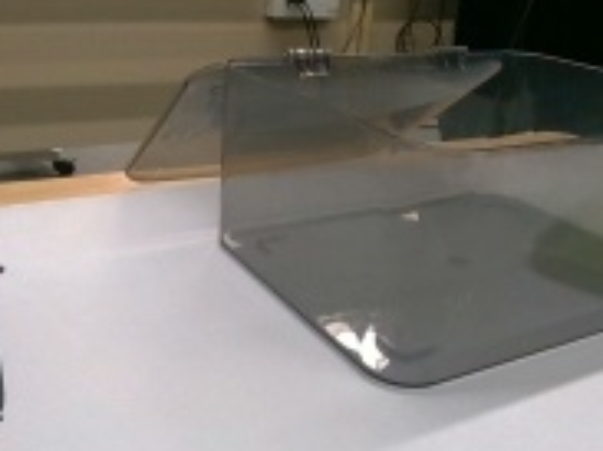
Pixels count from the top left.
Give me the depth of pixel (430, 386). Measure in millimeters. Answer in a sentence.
The camera is separated from pixel (430, 386) by 284 mm.
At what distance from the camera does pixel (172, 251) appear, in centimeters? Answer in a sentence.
Seen from the camera, pixel (172, 251) lies at a depth of 37.4 cm.
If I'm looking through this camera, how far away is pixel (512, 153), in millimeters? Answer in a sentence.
Pixel (512, 153) is at a depth of 254 mm.
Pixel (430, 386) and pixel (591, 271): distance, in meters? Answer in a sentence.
The straight-line distance between pixel (430, 386) and pixel (591, 271) is 0.088 m.
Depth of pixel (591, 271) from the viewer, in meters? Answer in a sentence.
The estimated depth of pixel (591, 271) from the camera is 0.310 m.
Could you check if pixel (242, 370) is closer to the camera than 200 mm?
No
